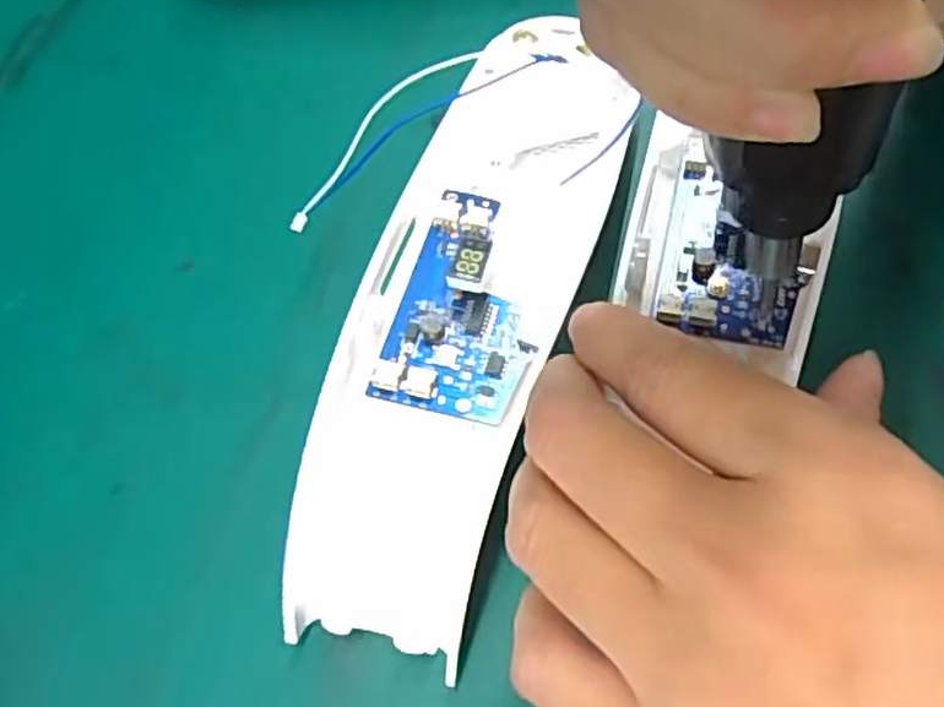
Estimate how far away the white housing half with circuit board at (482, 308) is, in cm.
22.1
